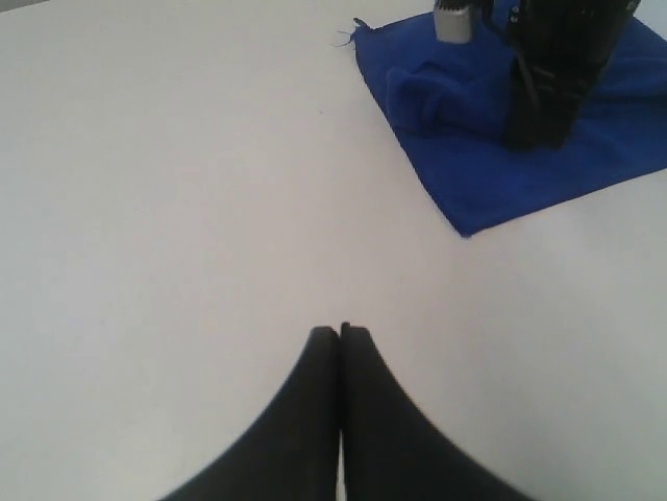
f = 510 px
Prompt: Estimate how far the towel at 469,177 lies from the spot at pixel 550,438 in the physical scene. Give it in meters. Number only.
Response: 0.216

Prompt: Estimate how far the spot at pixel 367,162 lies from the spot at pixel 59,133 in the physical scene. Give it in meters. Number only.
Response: 0.323

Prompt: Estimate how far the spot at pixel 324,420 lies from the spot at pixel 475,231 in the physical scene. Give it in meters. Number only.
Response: 0.362

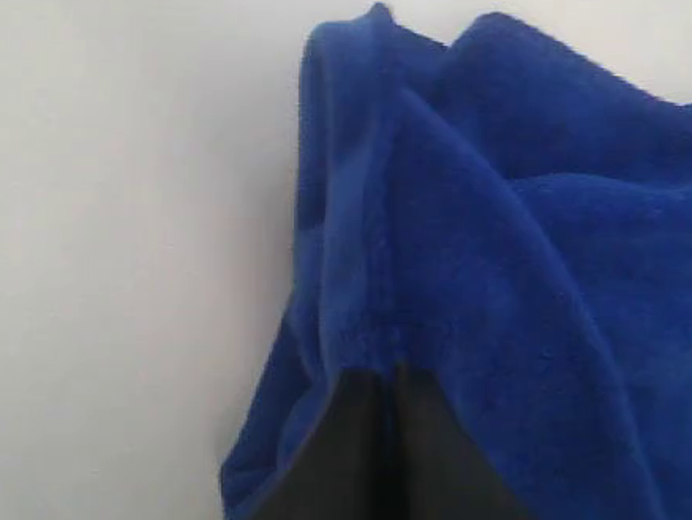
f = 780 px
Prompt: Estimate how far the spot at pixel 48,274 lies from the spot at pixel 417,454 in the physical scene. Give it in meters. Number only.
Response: 0.128

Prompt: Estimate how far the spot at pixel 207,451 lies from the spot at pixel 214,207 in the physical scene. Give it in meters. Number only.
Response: 0.062

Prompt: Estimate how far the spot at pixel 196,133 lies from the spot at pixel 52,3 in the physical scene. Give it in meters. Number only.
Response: 0.051

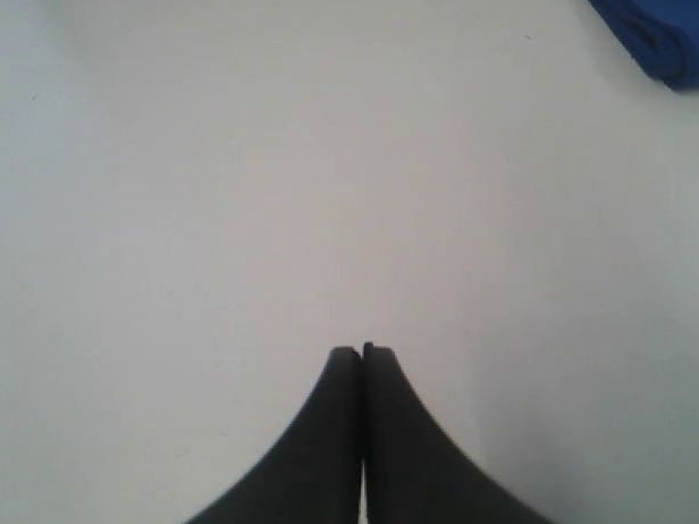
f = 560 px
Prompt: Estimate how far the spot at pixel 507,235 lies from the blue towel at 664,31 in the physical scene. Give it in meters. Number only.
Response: 0.173

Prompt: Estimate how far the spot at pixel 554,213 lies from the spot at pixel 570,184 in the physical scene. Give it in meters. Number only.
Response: 0.022

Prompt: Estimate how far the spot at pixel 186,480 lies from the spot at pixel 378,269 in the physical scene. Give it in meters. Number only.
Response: 0.118

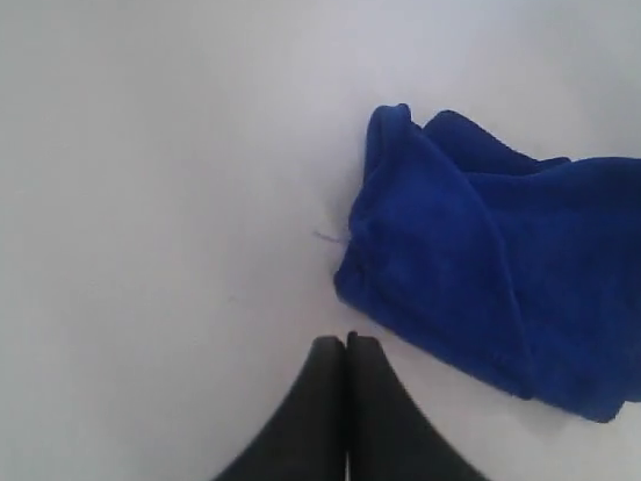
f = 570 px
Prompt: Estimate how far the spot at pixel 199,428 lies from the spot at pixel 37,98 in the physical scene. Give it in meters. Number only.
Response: 0.193

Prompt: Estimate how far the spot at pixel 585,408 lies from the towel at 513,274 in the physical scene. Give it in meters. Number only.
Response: 0.082

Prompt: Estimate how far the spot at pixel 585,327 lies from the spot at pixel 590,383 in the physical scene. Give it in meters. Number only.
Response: 0.031

